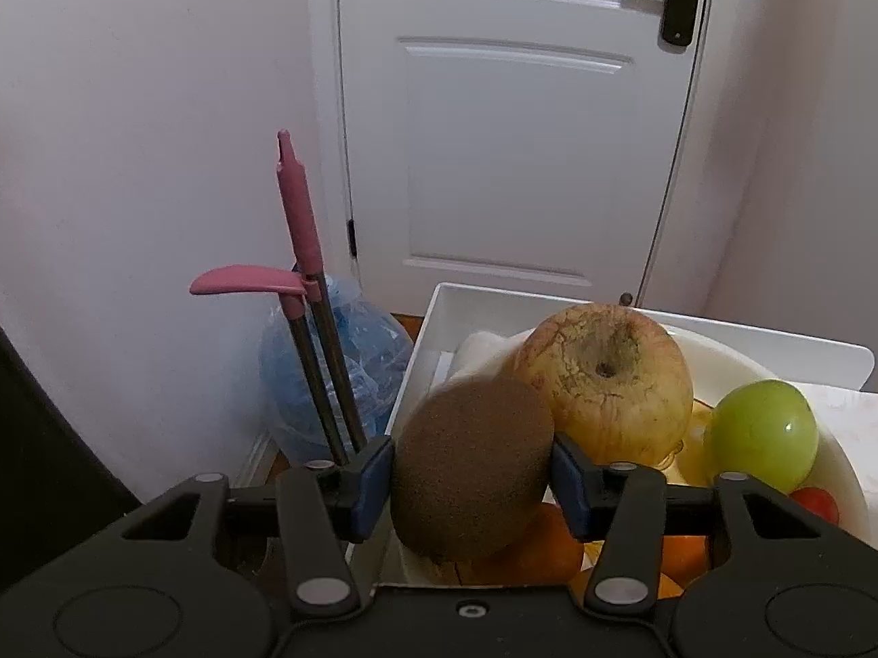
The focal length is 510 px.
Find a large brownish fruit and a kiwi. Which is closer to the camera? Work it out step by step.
Large brownish fruit: pixel (609, 370), depth ≈ 18.1 cm
Kiwi: pixel (473, 449), depth ≈ 13.2 cm
Comparison: 13.2 < 18.1
Closer: kiwi
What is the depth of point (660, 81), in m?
0.924
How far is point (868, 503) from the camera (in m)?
0.203
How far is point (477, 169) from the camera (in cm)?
113.2
